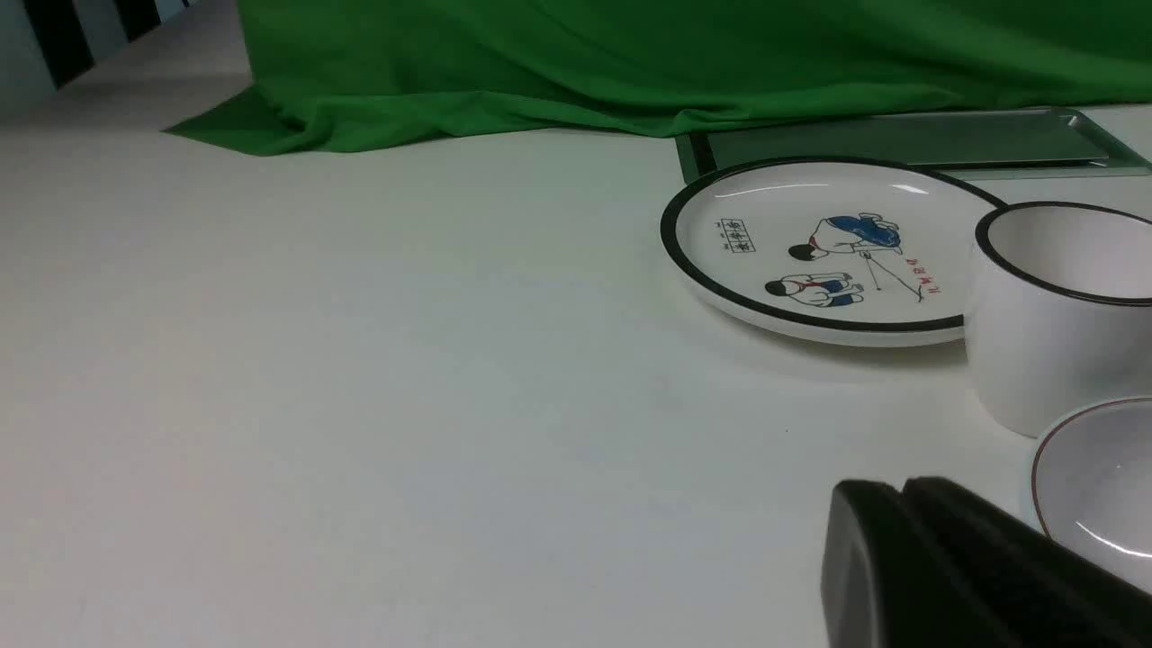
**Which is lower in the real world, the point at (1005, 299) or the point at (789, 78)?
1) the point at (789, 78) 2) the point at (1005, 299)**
1

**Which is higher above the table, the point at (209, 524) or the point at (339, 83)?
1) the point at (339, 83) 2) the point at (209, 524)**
1

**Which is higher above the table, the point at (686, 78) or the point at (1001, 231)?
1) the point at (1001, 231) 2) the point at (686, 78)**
1

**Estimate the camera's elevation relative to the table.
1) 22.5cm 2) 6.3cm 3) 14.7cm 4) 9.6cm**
1

